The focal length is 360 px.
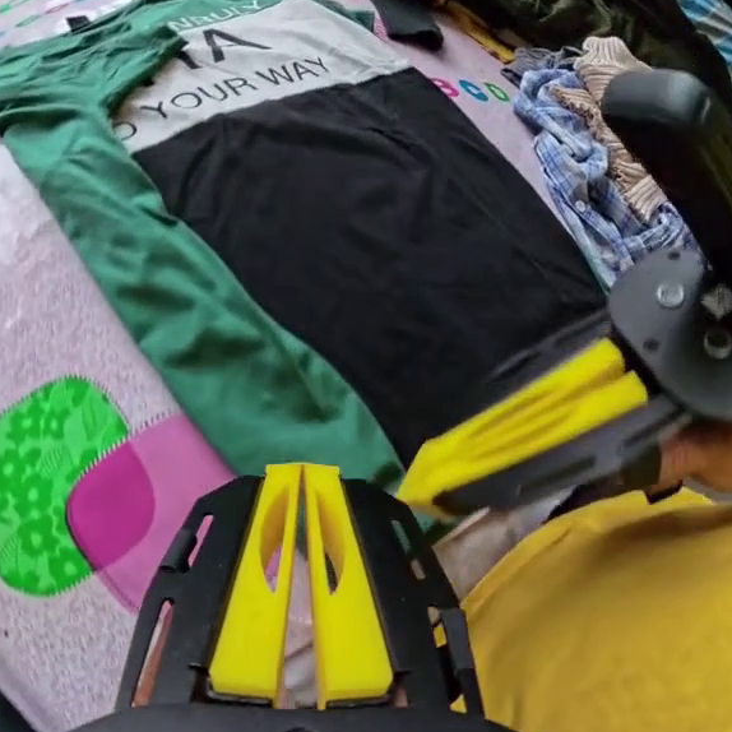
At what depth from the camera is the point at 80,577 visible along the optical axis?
5.92 inches

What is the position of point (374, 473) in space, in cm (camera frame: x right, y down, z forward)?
(0.7, 7.3, 23.8)

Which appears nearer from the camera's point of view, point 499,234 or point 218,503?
point 218,503

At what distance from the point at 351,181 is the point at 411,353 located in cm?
16.2

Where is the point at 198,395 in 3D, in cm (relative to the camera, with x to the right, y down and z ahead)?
(-10.5, 1.5, 20.9)

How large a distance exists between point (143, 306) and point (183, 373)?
2.26 inches

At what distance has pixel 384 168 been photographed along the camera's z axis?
32.4 cm

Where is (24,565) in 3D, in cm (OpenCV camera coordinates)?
(-21.9, 11.3, 13.1)

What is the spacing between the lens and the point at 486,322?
30.9cm

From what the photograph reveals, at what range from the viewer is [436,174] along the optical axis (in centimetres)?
34.7

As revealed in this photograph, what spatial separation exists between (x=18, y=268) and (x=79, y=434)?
14.9 cm

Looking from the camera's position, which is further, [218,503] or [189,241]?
[189,241]

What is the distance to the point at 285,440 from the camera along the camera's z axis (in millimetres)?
222

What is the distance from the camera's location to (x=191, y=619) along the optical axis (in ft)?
0.17

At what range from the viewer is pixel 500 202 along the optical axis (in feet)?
1.21

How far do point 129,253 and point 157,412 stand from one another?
0.12 metres

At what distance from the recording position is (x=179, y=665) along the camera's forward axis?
4.3 cm

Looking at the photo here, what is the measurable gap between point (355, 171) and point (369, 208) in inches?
1.72

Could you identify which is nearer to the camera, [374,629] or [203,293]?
[374,629]

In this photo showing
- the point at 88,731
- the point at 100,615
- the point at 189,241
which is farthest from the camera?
the point at 189,241

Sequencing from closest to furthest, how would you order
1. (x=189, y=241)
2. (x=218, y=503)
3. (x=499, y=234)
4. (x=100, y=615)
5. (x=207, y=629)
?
(x=207, y=629), (x=218, y=503), (x=100, y=615), (x=189, y=241), (x=499, y=234)

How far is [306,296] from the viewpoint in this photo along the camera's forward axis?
0.26m

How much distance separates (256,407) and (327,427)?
49 millimetres
